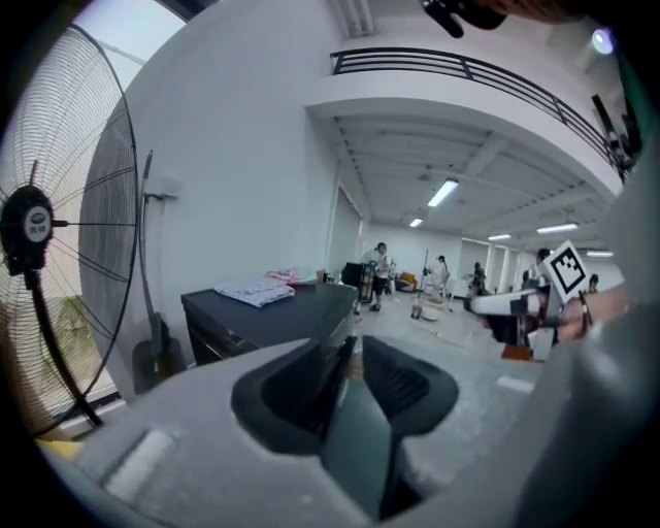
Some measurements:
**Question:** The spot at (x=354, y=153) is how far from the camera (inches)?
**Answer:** The depth is 88.4 inches.

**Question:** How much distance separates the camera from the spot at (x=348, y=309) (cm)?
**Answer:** About 53.6 centimetres from the camera.

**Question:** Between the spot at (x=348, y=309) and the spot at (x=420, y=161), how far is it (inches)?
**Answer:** approx 103.9 inches

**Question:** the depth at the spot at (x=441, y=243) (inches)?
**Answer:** Looks like 187.9 inches.

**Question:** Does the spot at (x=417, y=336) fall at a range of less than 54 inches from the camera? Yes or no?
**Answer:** no

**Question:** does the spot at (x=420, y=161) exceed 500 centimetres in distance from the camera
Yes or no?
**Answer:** no

